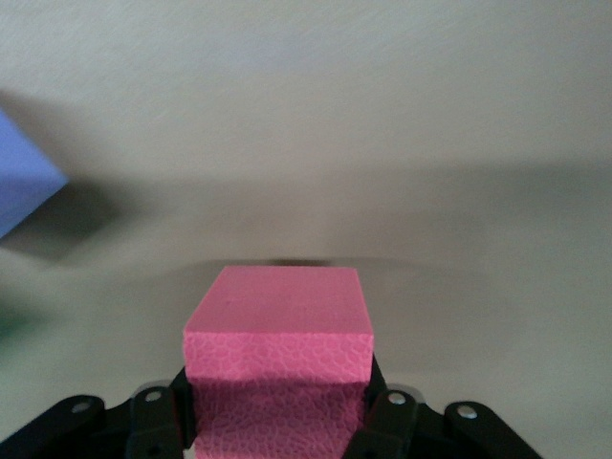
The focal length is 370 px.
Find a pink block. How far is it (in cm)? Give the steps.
Location: (279, 341)
Edges: (185, 362), (371, 362)
Span in pixels = 371 - 185 = 186 px
Physical span ≈ 6.1 cm
Distance = focal length * physical span / span in pixels = 370 * 6.1 / 186 = 12.1 cm
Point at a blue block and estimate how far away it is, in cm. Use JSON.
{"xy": [31, 179], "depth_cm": 16.9}
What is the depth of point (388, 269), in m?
0.200
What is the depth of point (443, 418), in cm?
11.0
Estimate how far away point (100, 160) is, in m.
0.179
